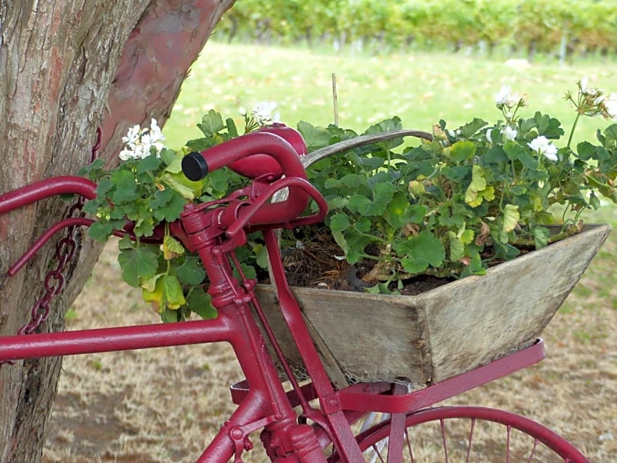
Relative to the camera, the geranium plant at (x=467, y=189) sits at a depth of 69 inches.
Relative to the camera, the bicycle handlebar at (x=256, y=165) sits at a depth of 64 inches.
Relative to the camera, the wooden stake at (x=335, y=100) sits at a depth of 80 inches.
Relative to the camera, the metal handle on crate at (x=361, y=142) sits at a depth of 69 inches.
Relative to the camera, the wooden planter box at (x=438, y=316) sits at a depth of 65 inches.
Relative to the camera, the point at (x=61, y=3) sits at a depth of 72 inches.
